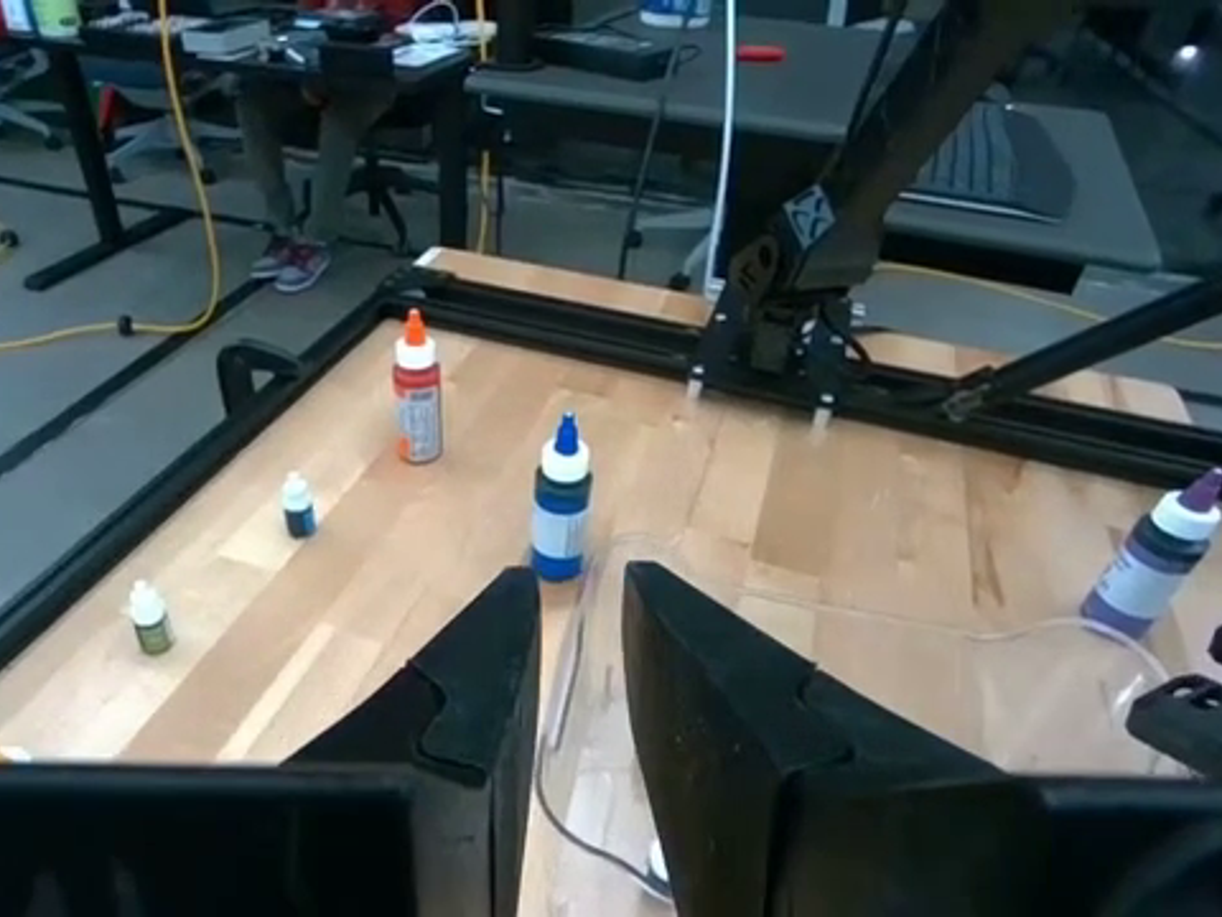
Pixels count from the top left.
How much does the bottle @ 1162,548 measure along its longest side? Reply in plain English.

In the real world, the longest dimension of the bottle @ 1162,548 is about 118 mm.

